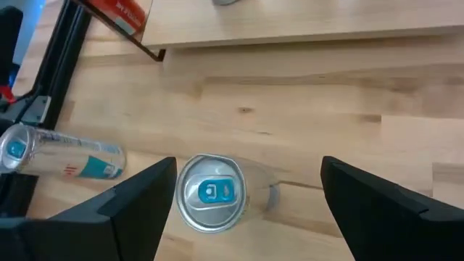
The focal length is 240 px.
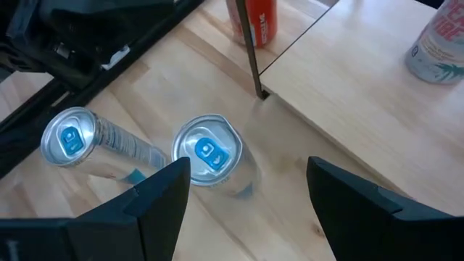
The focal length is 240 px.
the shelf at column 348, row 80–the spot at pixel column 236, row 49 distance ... 6.7 in
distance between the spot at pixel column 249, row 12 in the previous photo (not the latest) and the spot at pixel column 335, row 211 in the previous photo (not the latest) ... 10.4 in
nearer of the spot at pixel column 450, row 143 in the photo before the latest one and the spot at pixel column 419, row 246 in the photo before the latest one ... The spot at pixel column 419, row 246 in the photo before the latest one
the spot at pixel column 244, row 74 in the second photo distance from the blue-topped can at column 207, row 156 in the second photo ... 8.0 in
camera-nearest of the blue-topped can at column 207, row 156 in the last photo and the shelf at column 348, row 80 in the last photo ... The blue-topped can
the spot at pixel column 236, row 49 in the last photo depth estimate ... 14.1 in
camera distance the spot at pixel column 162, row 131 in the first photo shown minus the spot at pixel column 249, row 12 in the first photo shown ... 2.2 in
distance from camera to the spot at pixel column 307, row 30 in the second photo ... 11.5 in
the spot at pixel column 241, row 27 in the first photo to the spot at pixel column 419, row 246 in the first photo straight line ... 11.0 in
